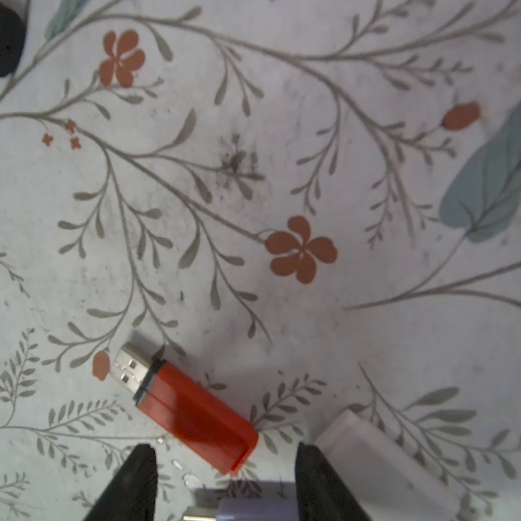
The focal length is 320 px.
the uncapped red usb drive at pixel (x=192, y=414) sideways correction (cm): left 1.1
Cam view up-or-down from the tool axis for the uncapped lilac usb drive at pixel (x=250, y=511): down
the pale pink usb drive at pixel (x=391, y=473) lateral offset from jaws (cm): right 4.6
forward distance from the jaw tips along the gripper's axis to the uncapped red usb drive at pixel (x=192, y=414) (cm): 1.2
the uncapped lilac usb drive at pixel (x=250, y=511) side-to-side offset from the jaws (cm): right 0.7
